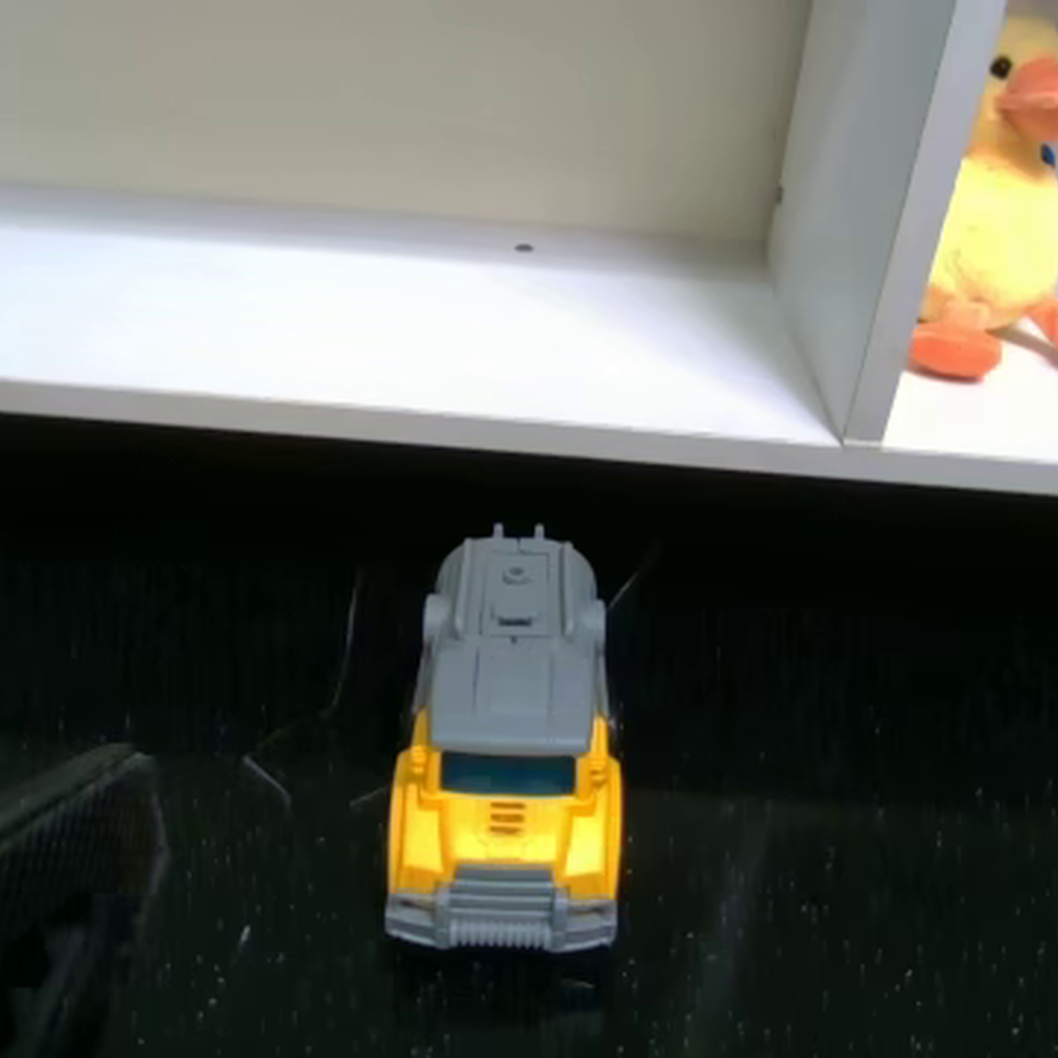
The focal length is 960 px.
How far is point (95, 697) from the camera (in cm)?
31.2
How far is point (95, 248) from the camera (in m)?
0.391
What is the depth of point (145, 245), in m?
0.398
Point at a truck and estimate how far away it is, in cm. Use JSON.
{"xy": [509, 777], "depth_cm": 21.5}
